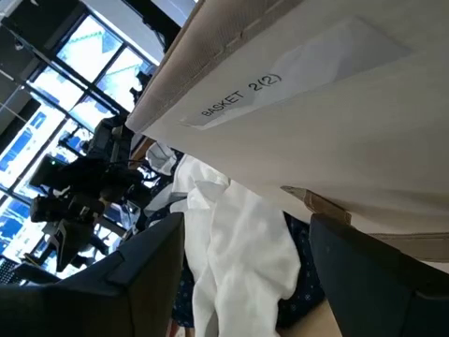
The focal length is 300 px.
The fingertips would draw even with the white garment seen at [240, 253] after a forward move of 122 millimetres.
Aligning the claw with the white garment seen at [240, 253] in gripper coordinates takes 7 millimetres right and 97 millimetres down.
